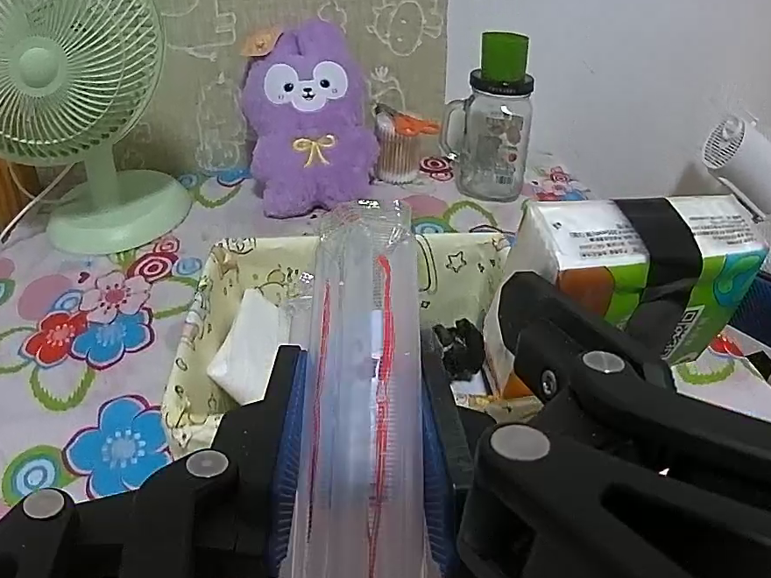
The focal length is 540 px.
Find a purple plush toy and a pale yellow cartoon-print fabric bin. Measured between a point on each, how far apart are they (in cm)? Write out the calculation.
Purple plush toy: pixel (301, 99), depth ≈ 55.9 cm
Pale yellow cartoon-print fabric bin: pixel (457, 265), depth ≈ 35.7 cm
Gap across the image ≈ 20.2 cm
Depth gap = 55.9 − 35.7 = 20.2 cm
Distance = √(gap across the image² + depth gap²) = √(20.2² + 20.2²) = 28.6 cm
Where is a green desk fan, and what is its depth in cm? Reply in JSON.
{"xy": [48, 36], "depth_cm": 36.8}
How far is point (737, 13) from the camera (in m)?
0.676
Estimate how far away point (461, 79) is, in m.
0.679
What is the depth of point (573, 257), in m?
0.110
